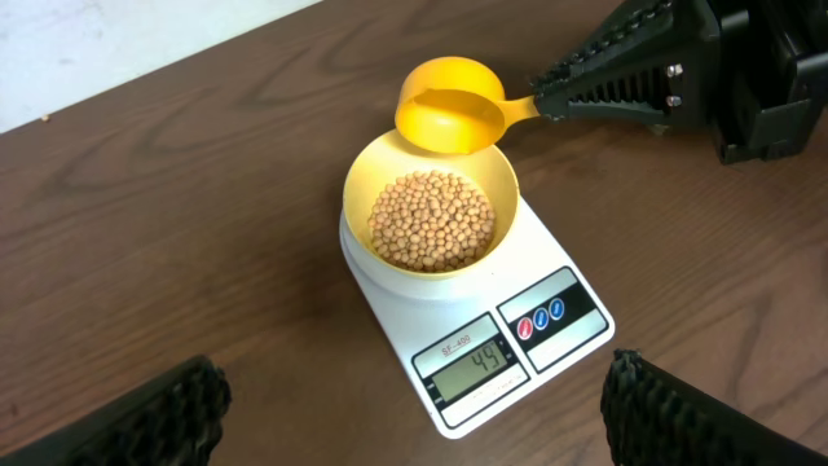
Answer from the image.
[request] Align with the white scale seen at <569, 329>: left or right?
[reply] Right
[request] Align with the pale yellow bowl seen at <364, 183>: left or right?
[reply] Left
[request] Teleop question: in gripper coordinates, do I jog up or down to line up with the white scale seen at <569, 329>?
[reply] Down
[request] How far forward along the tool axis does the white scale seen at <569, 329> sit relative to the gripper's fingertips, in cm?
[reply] 17.7 centimetres
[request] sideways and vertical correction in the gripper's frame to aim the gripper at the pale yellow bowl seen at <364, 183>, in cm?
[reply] Left 3.9 centimetres and down 3.1 centimetres
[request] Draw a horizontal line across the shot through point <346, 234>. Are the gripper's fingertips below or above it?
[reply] Below
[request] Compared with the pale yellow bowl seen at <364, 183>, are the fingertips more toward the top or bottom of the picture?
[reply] Bottom
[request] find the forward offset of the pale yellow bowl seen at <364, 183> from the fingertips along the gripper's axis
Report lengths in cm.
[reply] 22.5 centimetres
